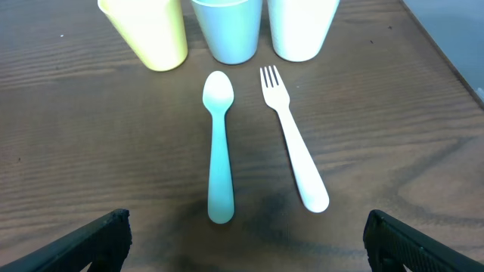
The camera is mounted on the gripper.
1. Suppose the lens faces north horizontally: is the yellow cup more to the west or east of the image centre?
west
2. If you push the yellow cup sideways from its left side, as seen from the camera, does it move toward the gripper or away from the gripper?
toward the gripper
